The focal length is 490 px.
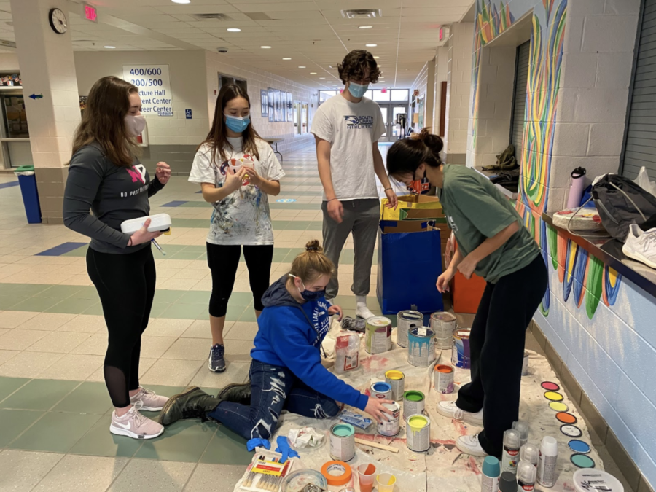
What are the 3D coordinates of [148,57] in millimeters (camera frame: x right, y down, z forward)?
(-3989, -4175, 10922)

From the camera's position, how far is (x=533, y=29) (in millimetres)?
3180

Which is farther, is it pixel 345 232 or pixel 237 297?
pixel 237 297

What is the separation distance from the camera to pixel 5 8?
679 cm

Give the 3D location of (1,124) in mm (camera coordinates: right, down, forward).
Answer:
(-8221, -3068, 12398)

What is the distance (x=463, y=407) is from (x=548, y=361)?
2.79 ft

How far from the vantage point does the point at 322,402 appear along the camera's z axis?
2221mm

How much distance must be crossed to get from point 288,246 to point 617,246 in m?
3.53

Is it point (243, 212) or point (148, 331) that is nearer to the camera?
point (243, 212)

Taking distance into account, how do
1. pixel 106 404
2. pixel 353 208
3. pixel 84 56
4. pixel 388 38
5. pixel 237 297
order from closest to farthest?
pixel 106 404 < pixel 353 208 < pixel 237 297 < pixel 388 38 < pixel 84 56

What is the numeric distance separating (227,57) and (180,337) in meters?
10.4

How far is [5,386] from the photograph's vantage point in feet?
8.50

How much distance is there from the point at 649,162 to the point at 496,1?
2405mm

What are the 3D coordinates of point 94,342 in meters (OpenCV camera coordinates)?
(-1.46, 0.61, 3.08)

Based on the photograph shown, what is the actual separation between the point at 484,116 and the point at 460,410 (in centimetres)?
346

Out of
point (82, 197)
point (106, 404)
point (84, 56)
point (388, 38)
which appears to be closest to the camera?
point (82, 197)

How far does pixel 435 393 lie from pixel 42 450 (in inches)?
70.8

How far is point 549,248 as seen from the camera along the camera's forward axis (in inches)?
114

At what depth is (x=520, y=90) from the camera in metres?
4.59

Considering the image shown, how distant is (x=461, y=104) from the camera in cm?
808

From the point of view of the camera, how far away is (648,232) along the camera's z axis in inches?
76.3

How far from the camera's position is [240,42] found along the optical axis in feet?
31.5

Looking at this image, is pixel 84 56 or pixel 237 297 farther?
pixel 84 56
